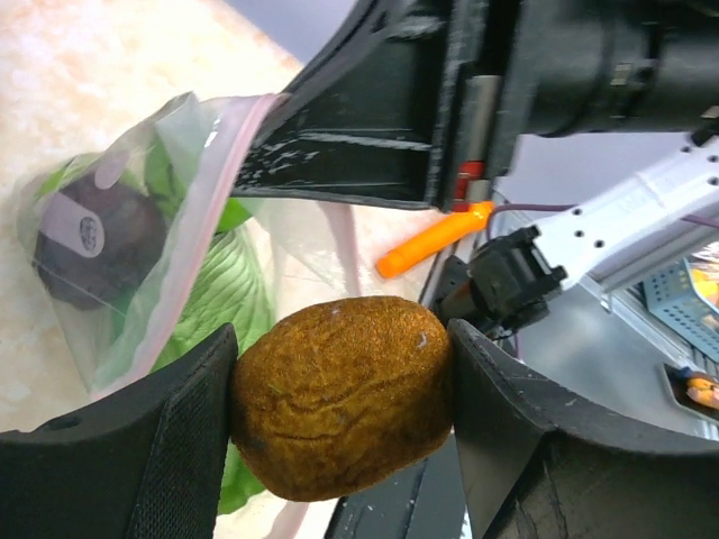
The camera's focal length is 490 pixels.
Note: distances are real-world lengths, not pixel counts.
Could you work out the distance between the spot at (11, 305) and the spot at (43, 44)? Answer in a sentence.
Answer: The Euclidean distance from the spot at (11, 305) to the spot at (43, 44) measures 294 mm.
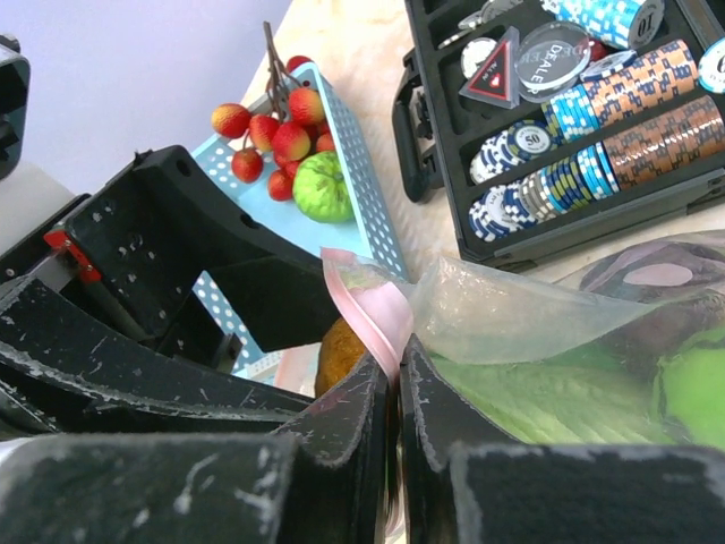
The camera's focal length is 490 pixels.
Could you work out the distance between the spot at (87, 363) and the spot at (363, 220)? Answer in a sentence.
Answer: The Euclidean distance from the spot at (87, 363) to the spot at (363, 220) measures 296 mm.
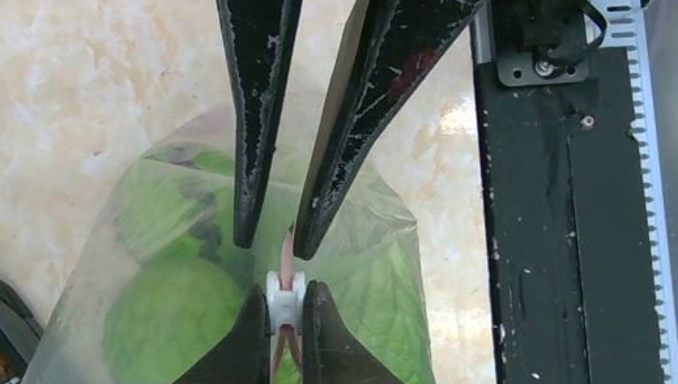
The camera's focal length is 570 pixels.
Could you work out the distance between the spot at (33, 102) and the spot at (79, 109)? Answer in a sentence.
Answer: The Euclidean distance from the spot at (33, 102) to the spot at (79, 109) measures 40 mm.
